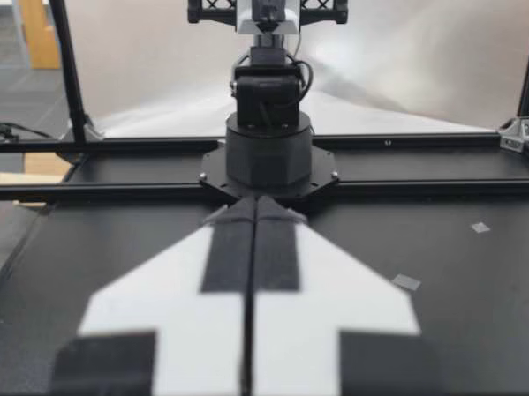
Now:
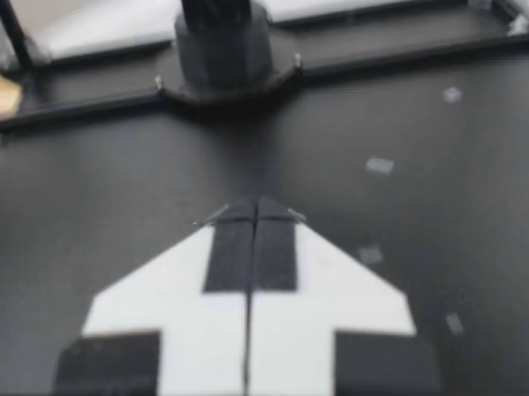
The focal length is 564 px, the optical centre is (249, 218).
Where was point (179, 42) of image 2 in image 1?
[228, 140]
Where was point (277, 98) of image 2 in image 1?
[311, 207]
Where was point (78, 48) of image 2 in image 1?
[130, 139]
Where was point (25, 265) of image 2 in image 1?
[45, 324]
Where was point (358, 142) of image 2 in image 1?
[385, 257]
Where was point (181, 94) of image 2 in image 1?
[221, 189]
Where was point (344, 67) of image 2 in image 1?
[378, 189]
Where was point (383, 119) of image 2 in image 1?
[412, 240]
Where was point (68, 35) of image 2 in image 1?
[123, 127]
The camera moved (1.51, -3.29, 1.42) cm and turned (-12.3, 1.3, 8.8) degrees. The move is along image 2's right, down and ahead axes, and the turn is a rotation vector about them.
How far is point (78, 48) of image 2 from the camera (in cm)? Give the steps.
Same point in image 1: (130, 139)
Lens distortion: small
Corrected for the turn = (130, 139) rotated by (12.3, -1.3, -8.8) degrees = (89, 31)
Disparity in y = 31 - 48 = -17 px
Pixels from centre = 31 - 218 = -187 px
Depth = (focal length * move down - pixels from centre * move ahead) / disparity = (564 * (-3.29) - (-187) * 1.42) / (-17) = (-1855.56 - (-265.54)) / (-17) = -1590.02 / (-17) = 93.5 cm
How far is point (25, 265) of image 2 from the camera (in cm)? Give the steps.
Same point in image 1: (45, 324)
Lens distortion: small
Corrected for the turn = (45, 324) rotated by (12.3, -1.3, -8.8) degrees = (44, 233)
Disparity in y = 233 - 265 = -32 px
Pixels from centre = 233 - 218 = 15 px
Depth = (focal length * move down - pixels from centre * move ahead) / disparity = (564 * (-3.29) - 15 * 1.42) / (-32) = (-1855.56 - 21.3) / (-32) = -1876.86 / (-32) = 58.7 cm
